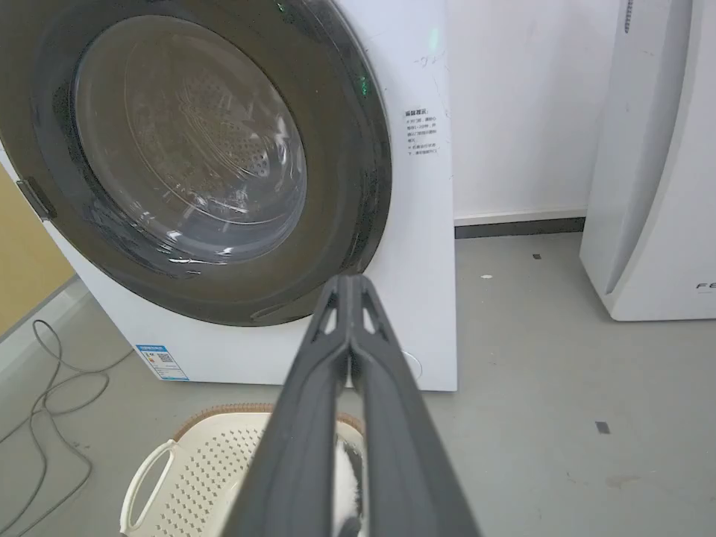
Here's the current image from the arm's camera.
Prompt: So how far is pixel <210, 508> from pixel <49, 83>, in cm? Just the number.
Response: 61

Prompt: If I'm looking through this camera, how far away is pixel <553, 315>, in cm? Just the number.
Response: 77

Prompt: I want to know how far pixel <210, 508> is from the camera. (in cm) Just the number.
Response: 55

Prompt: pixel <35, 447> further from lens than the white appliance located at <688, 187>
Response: Yes

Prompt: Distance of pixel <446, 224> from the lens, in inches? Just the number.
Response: 17

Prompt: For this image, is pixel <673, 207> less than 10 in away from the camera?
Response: No

